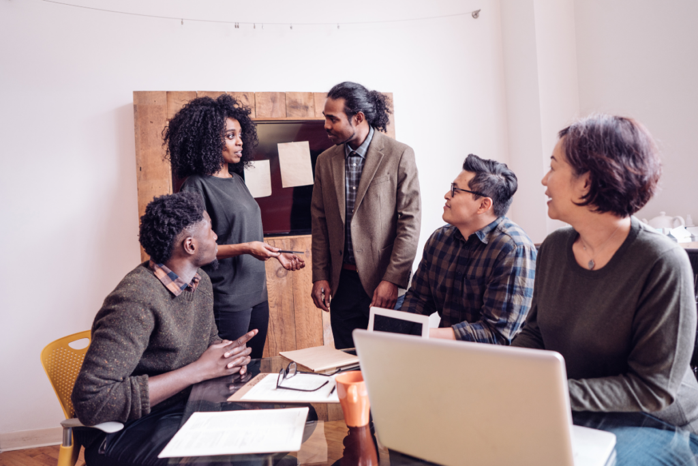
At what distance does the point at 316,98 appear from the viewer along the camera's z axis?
296cm

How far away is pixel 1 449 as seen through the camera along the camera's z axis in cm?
261

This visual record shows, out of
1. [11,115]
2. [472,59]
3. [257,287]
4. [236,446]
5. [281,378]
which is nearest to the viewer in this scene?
[236,446]

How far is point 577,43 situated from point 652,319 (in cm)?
277

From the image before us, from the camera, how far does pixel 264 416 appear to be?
3.38ft

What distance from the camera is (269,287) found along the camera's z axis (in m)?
2.85

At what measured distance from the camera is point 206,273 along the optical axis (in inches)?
70.2

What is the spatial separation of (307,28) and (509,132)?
1634mm

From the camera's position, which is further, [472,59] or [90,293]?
[472,59]

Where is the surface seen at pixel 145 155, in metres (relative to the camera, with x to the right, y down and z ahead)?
(-1.19, -0.45, 2.70)

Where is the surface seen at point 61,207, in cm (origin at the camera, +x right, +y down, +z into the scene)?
(-167, -15, 268)

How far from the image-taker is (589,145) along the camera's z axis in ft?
3.43

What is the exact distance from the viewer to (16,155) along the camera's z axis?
2619 mm

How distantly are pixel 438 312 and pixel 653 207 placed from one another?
1791 mm

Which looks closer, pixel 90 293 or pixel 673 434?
pixel 673 434

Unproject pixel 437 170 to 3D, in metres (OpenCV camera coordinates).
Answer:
(0.63, -0.44, 3.30)

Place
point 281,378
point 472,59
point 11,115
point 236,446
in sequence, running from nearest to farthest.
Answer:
1. point 236,446
2. point 281,378
3. point 11,115
4. point 472,59

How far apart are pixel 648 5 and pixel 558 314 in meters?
2.41

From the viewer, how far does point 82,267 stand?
2715mm

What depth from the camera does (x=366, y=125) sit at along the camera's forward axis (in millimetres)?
2059

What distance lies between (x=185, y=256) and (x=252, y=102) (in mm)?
1693

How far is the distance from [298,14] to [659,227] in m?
2.49

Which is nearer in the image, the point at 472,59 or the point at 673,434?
the point at 673,434
